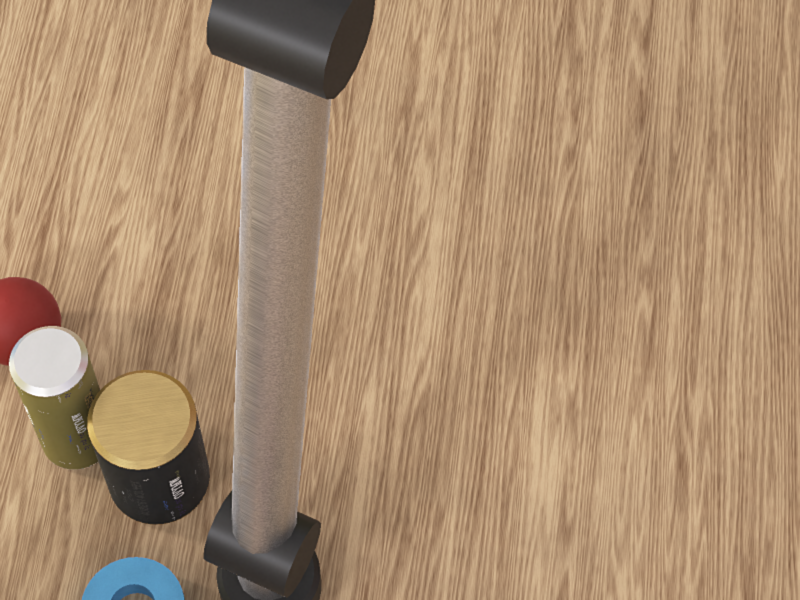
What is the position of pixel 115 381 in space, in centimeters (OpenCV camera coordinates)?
(-19.4, 5.6, 121.9)

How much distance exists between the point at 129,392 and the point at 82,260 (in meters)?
0.21

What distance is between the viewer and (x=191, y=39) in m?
1.49

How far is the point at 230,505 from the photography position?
116.5 cm

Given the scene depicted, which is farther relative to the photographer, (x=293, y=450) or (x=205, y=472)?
(x=205, y=472)

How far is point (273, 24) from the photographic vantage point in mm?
795

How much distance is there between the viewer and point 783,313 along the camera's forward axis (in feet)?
4.50

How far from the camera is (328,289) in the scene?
137.9 centimetres

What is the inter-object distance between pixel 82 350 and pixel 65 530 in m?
0.16

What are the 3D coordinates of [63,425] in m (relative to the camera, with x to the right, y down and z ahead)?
(-0.233, 0.087, 1.234)

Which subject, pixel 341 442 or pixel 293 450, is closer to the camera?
pixel 293 450

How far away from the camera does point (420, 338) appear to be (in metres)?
1.36

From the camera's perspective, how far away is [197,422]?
1216mm

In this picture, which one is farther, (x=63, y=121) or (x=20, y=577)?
(x=63, y=121)

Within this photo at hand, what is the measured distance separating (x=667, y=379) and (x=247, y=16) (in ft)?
2.09

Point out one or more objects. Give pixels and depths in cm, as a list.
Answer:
- can (149,446): 119.6 cm

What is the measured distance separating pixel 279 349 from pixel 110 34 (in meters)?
0.59

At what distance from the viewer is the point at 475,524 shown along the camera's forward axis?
1.29 m
